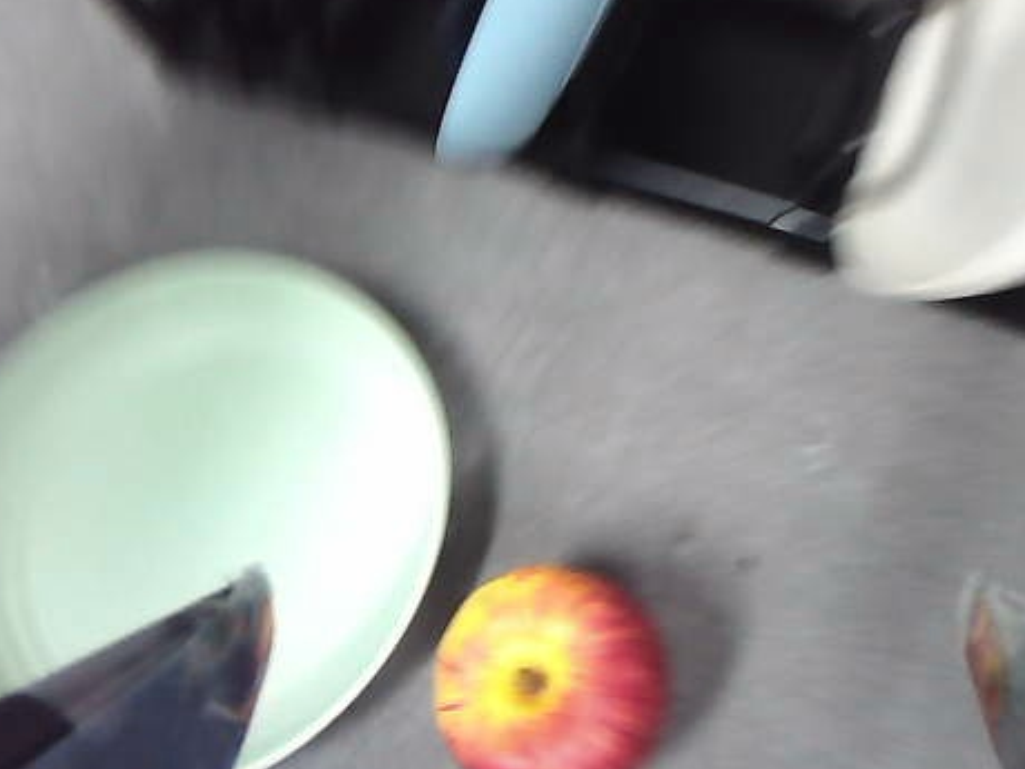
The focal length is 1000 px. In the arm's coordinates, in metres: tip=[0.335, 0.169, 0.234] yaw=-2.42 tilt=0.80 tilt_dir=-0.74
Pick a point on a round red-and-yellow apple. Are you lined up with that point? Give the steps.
Round red-and-yellow apple: pixel (553, 689)
Spot straight below the gripper: (691, 756)
Offset right in the picture ≈ -0.036 m
Offset up in the picture ≈ 0.013 m
Picture right, in the arm's axes = (cos(yaw), sin(yaw)) = (cos(-2.42), sin(-2.42)) = (-0.751, -0.661)
Picture up, in the arm's axes = (-sin(yaw), cos(yaw)) = (0.661, -0.751)
Move = offset right × picture right + offset up × picture up = -0.036 × (-0.751, -0.661) + 0.013 × (0.661, -0.751) = (0.036, 0.014) m
Goal = tip + move = (0.335, 0.169) + (0.036, 0.014) = (0.371, 0.183) m
Distance to move = √(0.036² + 0.014²) = 0.039 m
Lined up (within 0.02 m)? 0.039 ≥ 0.02, so no
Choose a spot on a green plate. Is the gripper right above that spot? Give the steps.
Green plate: pixel (217, 413)
Spot straight below the gripper: (691, 756)
Offset right in the picture ≈ -0.180 m
Offset up in the picture ≈ 0.126 m
Picture right, in the arm's axes = (cos(yaw), sin(yaw)) = (cos(-2.42), sin(-2.42)) = (-0.751, -0.661)
Picture up, in the arm's axes = (-sin(yaw), cos(yaw)) = (0.661, -0.751)
Move = offset right × picture right + offset up × picture up = -0.180 × (-0.751, -0.661) + 0.126 × (0.661, -0.751) = (0.218, 0.024) m
Goal = tip + move = (0.335, 0.169) + (0.218, 0.024) = (0.553, 0.193) m
Distance to move = √(0.218² + 0.024²) = 0.219 m
Lined up (within 0.02 m)? 0.219 ≥ 0.02, so no
